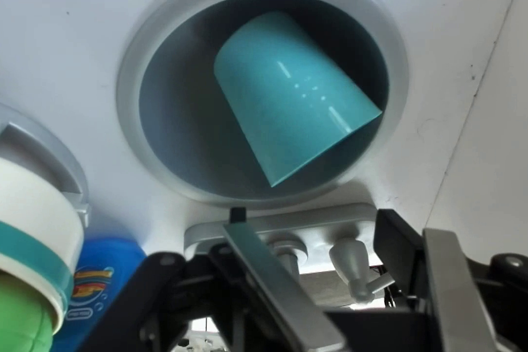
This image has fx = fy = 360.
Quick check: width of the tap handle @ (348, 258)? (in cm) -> 2
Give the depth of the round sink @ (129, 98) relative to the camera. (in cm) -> 19
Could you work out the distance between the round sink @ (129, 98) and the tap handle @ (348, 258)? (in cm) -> 19
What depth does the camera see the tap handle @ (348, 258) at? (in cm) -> 27
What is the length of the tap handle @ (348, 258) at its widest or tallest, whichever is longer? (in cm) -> 5
